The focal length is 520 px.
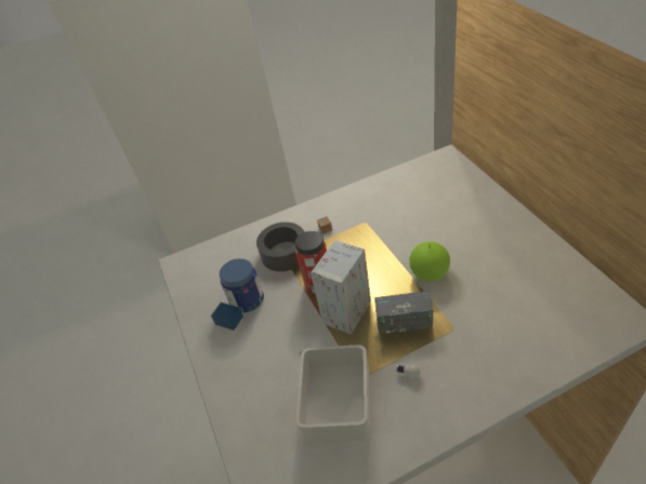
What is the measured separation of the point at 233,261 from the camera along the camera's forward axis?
1068mm

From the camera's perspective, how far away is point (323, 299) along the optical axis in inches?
38.55

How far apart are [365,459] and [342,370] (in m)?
0.171

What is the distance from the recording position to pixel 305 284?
1.094m

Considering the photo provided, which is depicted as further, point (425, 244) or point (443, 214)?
point (443, 214)

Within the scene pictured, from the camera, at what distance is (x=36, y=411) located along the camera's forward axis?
1.952 metres

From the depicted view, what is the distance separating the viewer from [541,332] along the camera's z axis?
955mm

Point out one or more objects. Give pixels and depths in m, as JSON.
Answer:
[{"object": "jar", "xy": [310, 255], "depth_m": 1.022}, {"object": "box", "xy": [342, 285], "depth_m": 0.915}]

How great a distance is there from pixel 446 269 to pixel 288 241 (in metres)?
0.379

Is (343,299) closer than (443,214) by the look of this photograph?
Yes

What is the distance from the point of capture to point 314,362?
0.963 metres

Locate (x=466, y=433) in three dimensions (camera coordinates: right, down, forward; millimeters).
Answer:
(236, 316, 842)

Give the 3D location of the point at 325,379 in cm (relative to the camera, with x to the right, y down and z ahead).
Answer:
(0.4, 25.1, 95.0)

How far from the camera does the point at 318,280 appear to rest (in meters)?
0.940

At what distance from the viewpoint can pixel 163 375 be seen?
6.489 ft

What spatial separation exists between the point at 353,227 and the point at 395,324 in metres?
0.317

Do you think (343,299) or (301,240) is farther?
(301,240)

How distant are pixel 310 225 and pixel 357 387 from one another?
45.4 centimetres
